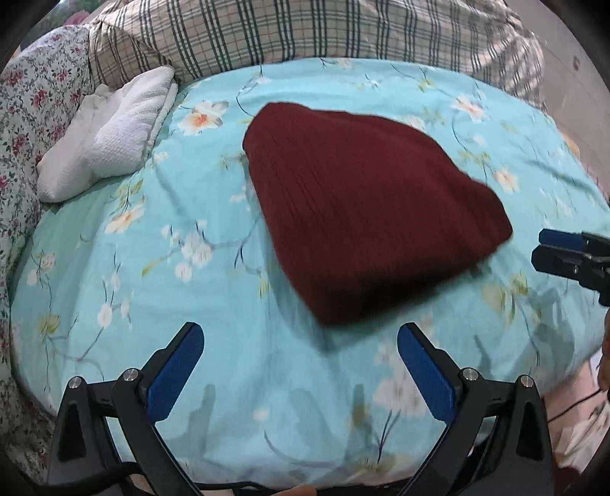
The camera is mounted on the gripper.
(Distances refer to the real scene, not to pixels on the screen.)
Distance between the point at (x=276, y=350) and the point at (x=247, y=328) please
0.030m.
What is the depth value of the point at (x=248, y=261)?
0.212m.
Pick the farther one: the point at (x=241, y=286) or the point at (x=143, y=141).
The point at (x=143, y=141).
